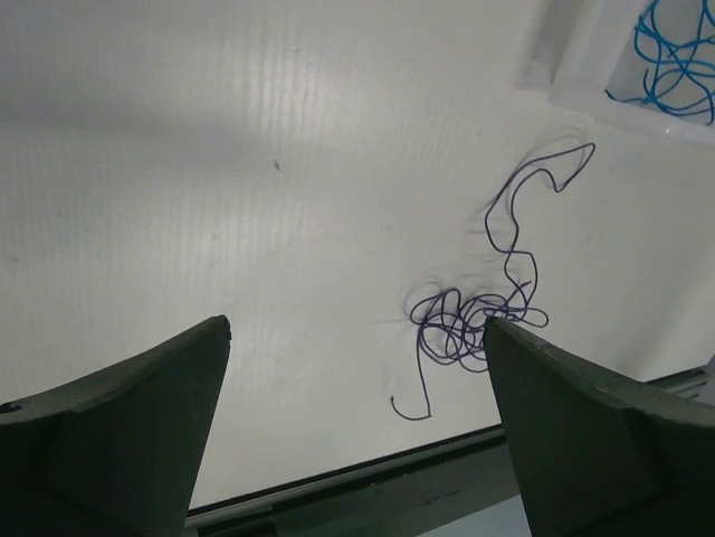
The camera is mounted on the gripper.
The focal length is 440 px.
farther item, the spot at pixel 276,191 vs the spot at pixel 460,180:
The spot at pixel 460,180.
3D distance between the spot at pixel 408,191 and the spot at pixel 225,20:
13.9 cm.
range to the spot at pixel 594,226:
39.1 cm.
depth of the spot at pixel 408,191:
27.9 cm.
